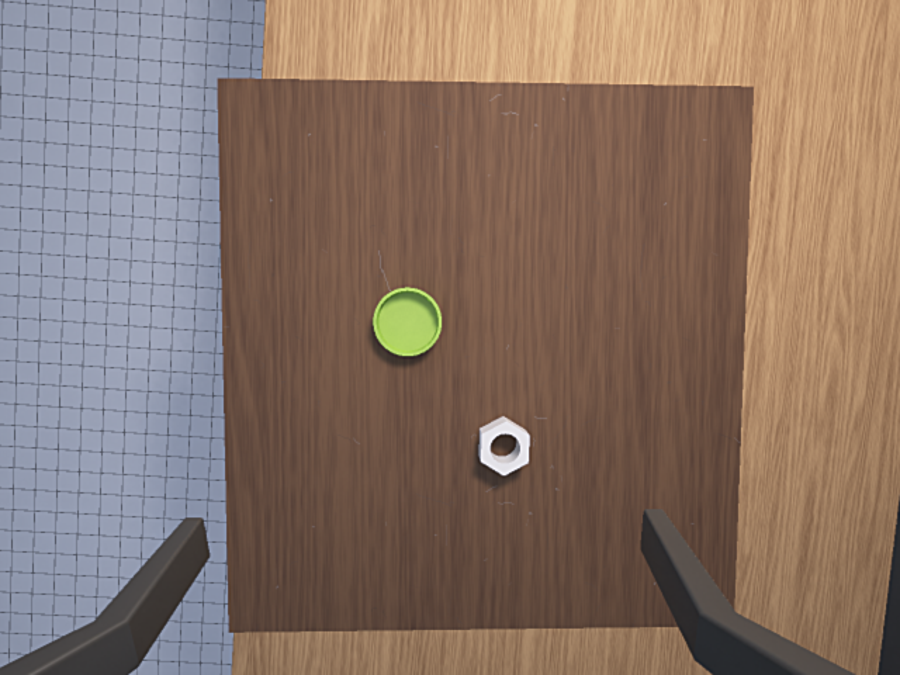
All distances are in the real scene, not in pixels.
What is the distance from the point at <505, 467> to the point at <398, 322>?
14.6 cm
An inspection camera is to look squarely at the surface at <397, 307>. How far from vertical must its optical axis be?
0°
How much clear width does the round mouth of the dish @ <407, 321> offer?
5.0 cm
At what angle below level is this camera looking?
86°
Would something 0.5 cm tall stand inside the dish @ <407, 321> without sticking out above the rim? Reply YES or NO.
YES
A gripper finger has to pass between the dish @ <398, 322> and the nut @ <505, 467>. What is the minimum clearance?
8.0 cm
